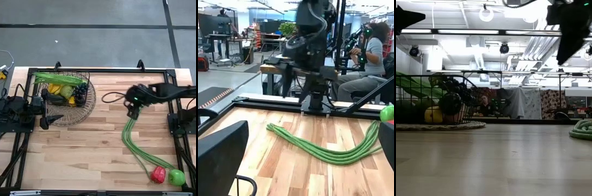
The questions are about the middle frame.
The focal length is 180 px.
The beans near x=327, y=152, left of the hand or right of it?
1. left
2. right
2.

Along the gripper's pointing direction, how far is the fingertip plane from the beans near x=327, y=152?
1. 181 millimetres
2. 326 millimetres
2.

